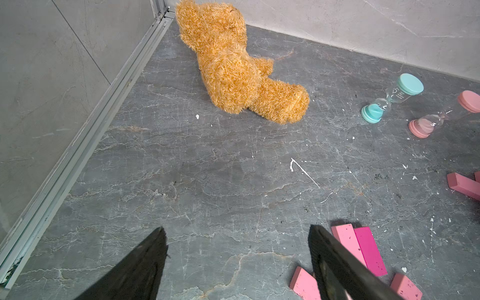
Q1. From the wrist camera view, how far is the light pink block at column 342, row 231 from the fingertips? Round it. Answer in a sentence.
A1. The gap from the gripper tips to the light pink block at column 342, row 231 is around 0.24 m.

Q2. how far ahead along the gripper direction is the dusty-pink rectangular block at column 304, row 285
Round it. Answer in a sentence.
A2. The dusty-pink rectangular block at column 304, row 285 lies ahead of the gripper tips, along the gripper axis, by 0.06 m.

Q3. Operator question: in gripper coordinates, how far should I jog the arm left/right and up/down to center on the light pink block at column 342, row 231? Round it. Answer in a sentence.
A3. To center the light pink block at column 342, row 231 on the tool axis, the gripper moves 0.16 m to the right and 0.14 m down.

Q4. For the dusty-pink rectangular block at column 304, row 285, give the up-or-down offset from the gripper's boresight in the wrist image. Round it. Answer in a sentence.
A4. In tool coordinates, the vertical delta from the gripper's pointing axis to the dusty-pink rectangular block at column 304, row 285 is 0.18 m down.

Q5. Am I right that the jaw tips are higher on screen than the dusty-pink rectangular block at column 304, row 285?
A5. Yes.

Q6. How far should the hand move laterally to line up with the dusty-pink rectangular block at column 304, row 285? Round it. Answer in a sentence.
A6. The left/right gap between the gripper fingers and the dusty-pink rectangular block at column 304, row 285 measures 0.09 m to the right.

